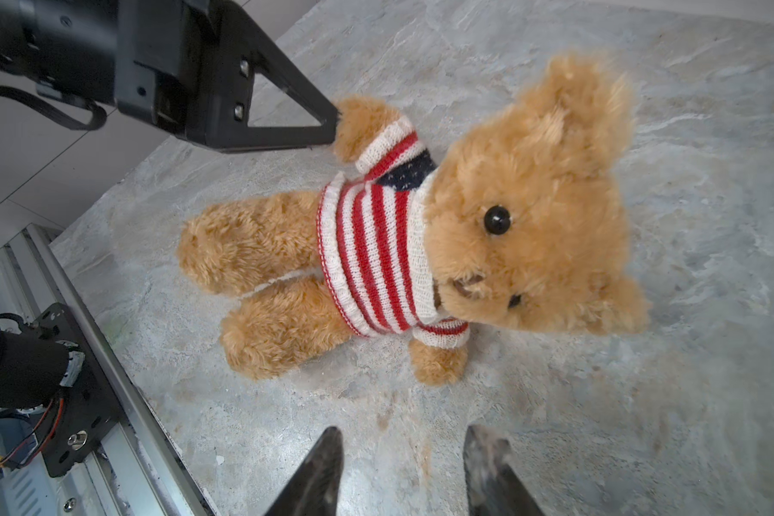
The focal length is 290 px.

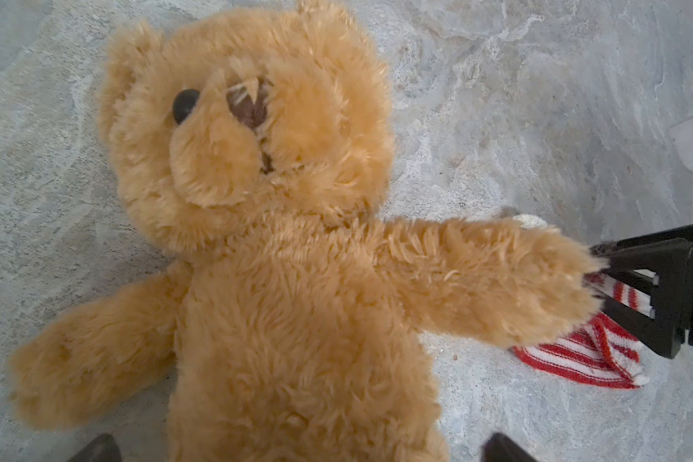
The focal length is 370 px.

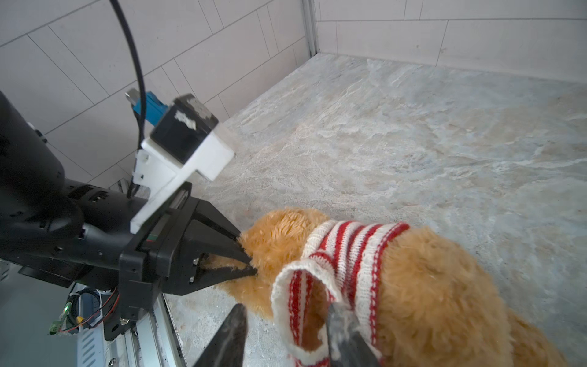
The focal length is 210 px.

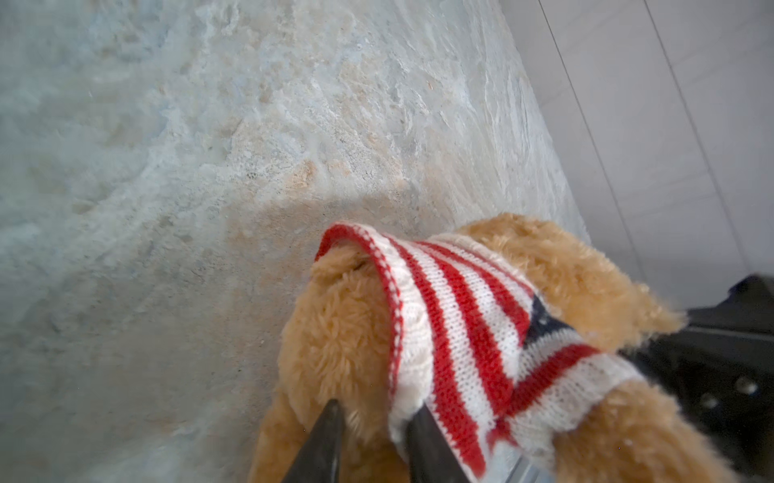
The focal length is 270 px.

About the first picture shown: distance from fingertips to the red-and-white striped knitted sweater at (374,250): 9.8 centimeters
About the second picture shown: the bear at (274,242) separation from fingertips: 6.5 centimeters
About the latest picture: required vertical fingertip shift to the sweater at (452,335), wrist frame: Up by 2.8 centimeters
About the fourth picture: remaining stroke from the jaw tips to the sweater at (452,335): 0.5 centimeters
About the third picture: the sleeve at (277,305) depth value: 12.7 centimeters
